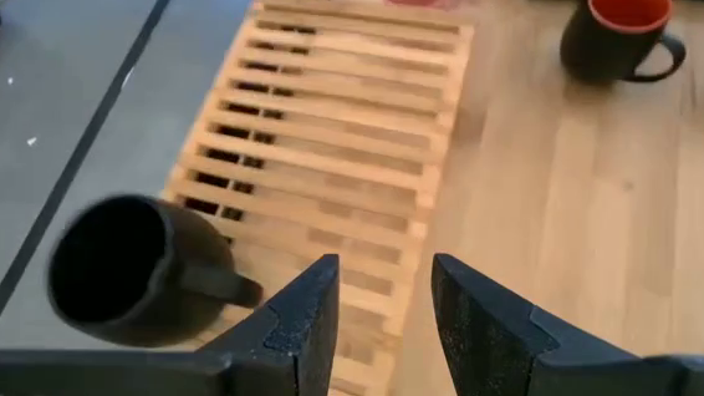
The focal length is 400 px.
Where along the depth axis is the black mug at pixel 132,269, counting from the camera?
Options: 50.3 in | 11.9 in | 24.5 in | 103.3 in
11.9 in
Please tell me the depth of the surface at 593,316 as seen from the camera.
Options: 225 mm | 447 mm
447 mm
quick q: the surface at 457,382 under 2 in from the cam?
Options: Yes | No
No
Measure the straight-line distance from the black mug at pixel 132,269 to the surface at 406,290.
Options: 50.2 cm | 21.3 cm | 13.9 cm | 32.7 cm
21.3 cm
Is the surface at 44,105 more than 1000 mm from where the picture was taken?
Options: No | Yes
Yes
